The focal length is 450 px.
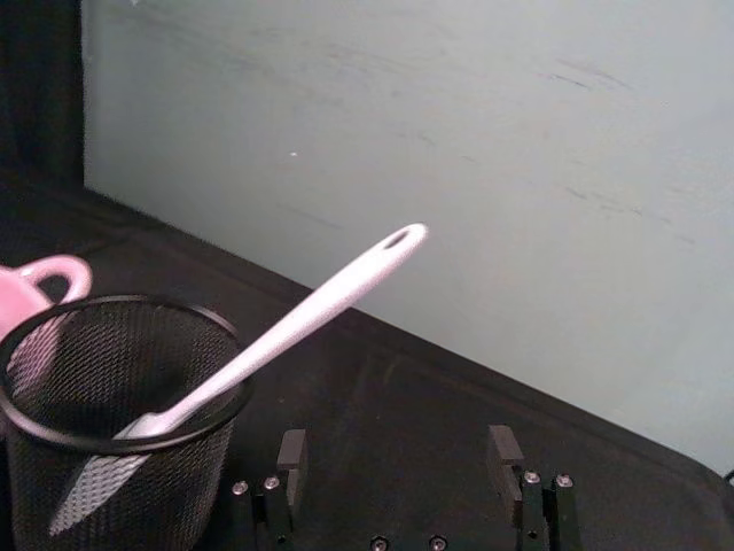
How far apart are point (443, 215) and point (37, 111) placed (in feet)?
2.344

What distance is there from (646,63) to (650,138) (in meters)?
0.093

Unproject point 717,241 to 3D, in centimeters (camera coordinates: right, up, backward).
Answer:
(48.5, 4.8, -61.8)

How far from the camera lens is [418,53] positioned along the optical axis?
0.633 meters

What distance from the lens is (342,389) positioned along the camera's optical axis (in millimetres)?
357

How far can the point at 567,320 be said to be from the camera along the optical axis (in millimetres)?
718

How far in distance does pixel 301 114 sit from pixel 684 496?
667 mm

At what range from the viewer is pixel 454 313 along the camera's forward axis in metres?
0.767

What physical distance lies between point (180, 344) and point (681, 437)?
2.738ft

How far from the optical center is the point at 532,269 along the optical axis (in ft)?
2.300

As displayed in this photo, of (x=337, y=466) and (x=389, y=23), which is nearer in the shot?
(x=337, y=466)

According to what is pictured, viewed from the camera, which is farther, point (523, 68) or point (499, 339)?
point (499, 339)

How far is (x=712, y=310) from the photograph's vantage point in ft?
2.141

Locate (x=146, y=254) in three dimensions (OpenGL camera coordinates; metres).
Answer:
(-0.202, 0.020, -0.412)

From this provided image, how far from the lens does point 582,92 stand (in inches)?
23.41

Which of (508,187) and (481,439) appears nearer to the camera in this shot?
(481,439)

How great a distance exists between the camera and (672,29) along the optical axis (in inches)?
21.40
